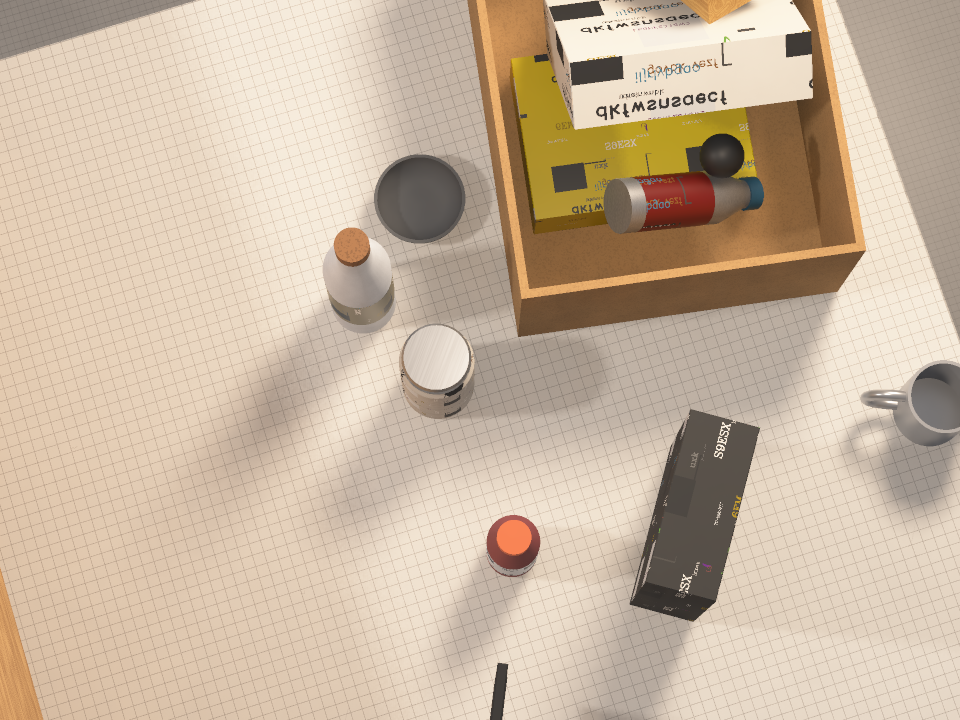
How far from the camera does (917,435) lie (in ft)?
7.295

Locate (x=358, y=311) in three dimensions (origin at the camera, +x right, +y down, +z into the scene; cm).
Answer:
(-10.8, -4.3, 217.4)

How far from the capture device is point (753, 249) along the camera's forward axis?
90.01 inches

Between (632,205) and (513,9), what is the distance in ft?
0.964

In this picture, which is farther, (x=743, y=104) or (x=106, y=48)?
(x=106, y=48)

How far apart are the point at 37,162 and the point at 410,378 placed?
443mm

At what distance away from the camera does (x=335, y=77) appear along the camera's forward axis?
231.9 cm

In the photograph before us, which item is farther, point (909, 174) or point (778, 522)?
point (909, 174)

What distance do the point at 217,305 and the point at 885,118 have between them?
119.7cm

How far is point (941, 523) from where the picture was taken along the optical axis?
2243 mm

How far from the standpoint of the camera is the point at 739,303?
2.269 metres

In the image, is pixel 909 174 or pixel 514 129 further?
pixel 909 174

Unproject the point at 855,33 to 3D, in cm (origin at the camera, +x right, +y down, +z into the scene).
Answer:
(48.6, -42.3, 318.2)

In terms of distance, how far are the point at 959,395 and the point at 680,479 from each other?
0.358 m

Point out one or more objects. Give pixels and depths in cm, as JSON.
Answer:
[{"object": "bowl", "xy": [419, 198], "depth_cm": 229.3}]

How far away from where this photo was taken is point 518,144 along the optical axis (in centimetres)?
230.4

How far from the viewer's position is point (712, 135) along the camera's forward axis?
2.242 metres

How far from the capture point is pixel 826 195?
7.303 feet
